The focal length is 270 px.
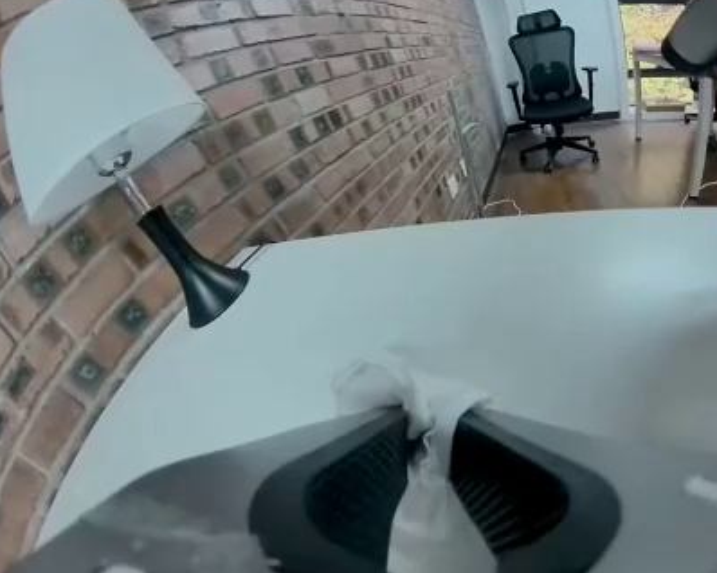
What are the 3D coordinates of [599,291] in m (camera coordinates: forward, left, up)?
(0.113, -0.131, -0.004)

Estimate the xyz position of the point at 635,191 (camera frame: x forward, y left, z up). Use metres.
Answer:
(1.072, -1.666, 0.587)

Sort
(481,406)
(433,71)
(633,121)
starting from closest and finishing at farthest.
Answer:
(481,406), (433,71), (633,121)

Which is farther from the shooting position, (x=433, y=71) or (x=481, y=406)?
(x=433, y=71)

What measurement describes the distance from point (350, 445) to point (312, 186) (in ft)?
1.913

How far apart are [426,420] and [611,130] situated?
124.90 inches

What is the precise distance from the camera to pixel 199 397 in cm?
22.0

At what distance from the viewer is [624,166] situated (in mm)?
1254

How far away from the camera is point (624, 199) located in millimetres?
1082

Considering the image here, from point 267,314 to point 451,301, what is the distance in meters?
0.177

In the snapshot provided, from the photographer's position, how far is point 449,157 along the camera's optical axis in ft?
3.805

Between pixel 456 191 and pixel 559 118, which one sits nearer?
pixel 456 191

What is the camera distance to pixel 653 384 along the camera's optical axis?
2.74 inches

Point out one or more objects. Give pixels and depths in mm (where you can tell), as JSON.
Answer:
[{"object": "white-shaded lamp", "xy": [92, 127]}, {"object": "crumpled white tissue", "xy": [413, 404], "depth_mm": 105}]

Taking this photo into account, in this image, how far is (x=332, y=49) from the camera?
1.920 feet

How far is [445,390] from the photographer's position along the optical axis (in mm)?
108

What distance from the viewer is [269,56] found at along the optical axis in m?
0.464

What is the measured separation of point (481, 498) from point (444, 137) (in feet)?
4.362
